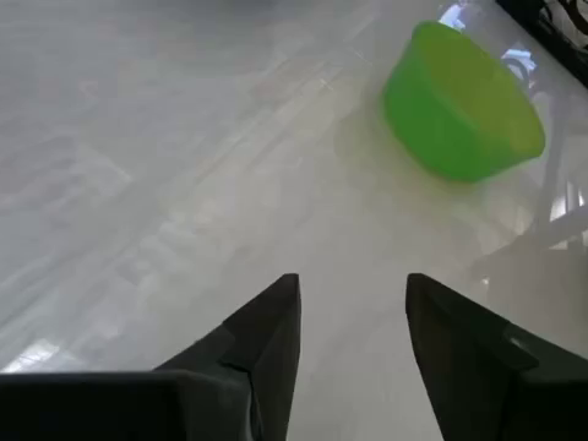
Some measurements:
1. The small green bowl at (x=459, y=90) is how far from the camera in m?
0.324 m
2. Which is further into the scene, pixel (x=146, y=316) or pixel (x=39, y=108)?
pixel (x=39, y=108)
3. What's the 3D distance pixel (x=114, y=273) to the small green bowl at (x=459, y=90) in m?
0.298 m
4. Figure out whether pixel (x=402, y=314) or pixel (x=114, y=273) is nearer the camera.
pixel (x=114, y=273)
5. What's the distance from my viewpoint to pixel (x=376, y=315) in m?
0.196 m
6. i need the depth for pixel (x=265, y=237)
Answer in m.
0.189 m
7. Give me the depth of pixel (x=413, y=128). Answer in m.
0.278 m
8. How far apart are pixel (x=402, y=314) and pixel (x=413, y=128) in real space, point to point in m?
0.139 m
